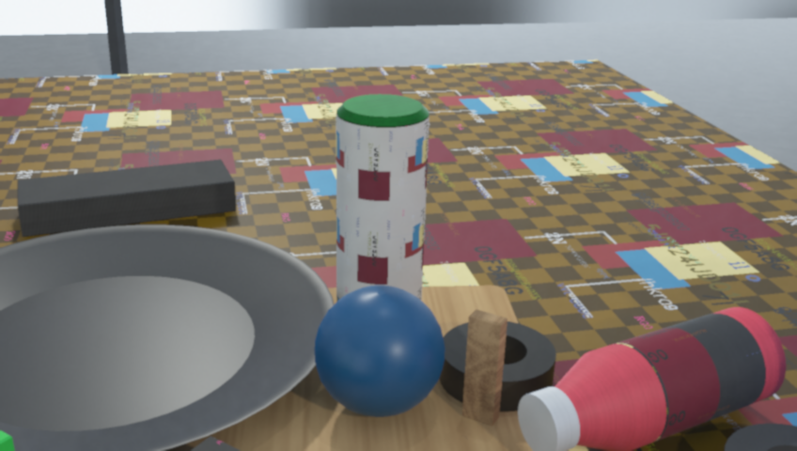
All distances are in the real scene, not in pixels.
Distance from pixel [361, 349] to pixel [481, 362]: 6.3 centimeters
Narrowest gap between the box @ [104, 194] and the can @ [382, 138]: 16.9 centimeters
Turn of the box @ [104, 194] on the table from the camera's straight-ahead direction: 68 degrees
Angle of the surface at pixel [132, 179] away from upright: 90 degrees
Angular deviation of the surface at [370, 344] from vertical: 39 degrees
